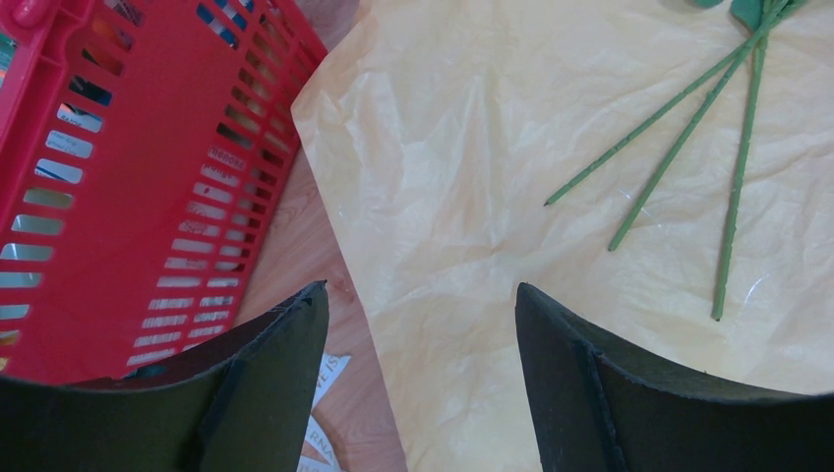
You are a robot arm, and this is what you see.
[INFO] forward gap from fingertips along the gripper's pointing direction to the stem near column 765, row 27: 22.2 centimeters
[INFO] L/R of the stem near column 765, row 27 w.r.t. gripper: right
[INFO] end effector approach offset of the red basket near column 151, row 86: 15.2 centimeters
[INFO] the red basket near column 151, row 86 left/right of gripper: left
